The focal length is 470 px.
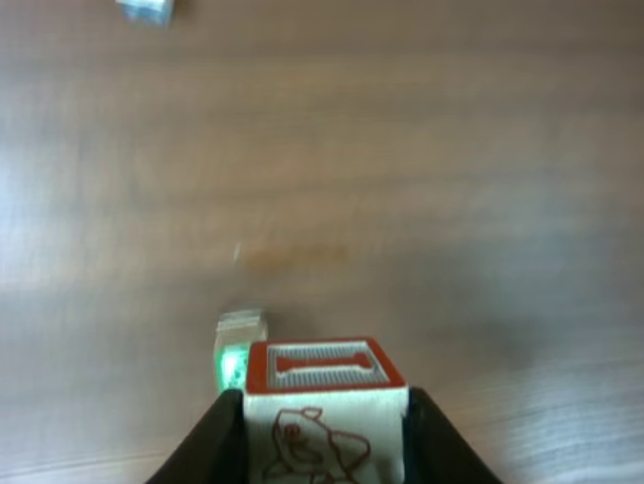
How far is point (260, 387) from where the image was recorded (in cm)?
8.4

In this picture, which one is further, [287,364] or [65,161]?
[65,161]

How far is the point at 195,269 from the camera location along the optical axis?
0.346 meters

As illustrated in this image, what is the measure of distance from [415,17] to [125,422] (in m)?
0.379

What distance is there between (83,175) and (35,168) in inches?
1.25

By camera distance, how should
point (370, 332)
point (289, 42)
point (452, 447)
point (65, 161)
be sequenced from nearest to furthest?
point (452, 447) < point (65, 161) < point (289, 42) < point (370, 332)

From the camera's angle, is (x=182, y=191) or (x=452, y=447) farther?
(x=182, y=191)

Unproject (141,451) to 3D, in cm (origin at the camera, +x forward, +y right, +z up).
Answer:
(34.6, -13.6, -15.7)

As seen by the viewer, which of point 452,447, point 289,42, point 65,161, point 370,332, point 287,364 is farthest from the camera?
point 370,332

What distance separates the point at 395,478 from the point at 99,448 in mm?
331

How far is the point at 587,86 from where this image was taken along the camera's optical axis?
393mm

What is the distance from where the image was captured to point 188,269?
34.5 cm

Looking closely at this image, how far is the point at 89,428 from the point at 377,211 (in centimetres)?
27.0

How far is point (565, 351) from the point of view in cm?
40.6

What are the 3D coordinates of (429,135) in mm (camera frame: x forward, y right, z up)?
(371, 86, 84)

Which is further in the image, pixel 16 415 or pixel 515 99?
pixel 515 99

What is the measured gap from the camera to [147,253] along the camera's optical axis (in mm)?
339

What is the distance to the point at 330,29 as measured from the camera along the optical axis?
35.2 cm

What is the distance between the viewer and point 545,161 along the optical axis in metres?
0.391

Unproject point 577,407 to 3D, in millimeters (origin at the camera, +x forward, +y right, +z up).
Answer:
(413, 231, -149)

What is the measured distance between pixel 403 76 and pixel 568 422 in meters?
0.336

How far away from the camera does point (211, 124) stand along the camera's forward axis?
0.342m

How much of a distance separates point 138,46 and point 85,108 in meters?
0.057
